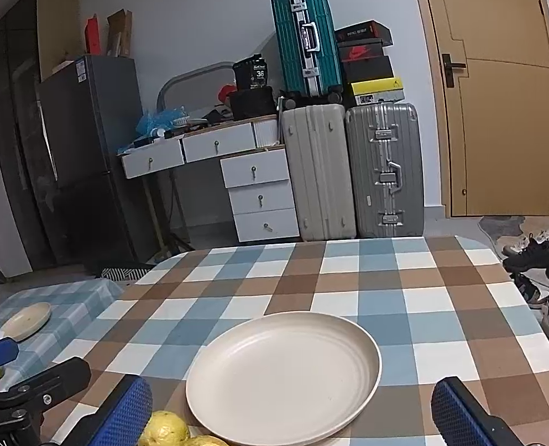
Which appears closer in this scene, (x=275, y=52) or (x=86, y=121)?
(x=86, y=121)

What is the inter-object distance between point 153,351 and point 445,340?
0.375 m

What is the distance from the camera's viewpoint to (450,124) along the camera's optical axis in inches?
75.07

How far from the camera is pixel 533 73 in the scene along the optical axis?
1.630 meters

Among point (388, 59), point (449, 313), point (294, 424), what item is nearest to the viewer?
point (294, 424)

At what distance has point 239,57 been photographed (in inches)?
80.16

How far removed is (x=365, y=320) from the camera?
0.407 meters

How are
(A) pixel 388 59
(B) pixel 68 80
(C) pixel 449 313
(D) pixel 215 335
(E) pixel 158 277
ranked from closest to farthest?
(C) pixel 449 313 → (D) pixel 215 335 → (E) pixel 158 277 → (A) pixel 388 59 → (B) pixel 68 80

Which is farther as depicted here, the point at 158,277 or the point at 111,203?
the point at 111,203

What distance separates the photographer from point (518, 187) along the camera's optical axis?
1.906 metres

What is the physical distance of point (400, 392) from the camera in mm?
279

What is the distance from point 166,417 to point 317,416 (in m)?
0.137

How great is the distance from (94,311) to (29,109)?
204.2cm

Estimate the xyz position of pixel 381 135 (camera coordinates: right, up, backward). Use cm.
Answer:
(50.0, 43.4, -153.3)

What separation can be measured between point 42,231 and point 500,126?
135.53 inches

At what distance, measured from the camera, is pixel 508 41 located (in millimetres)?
1612

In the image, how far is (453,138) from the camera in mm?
1930

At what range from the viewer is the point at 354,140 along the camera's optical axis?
62.75 inches

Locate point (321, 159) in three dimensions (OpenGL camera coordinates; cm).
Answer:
(22.8, 31.6, -165.7)

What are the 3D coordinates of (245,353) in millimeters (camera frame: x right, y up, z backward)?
(-35, -152, -375)

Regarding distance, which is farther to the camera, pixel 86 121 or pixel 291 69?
pixel 86 121

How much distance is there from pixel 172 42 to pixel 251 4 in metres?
0.593

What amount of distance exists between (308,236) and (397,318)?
1.419 m
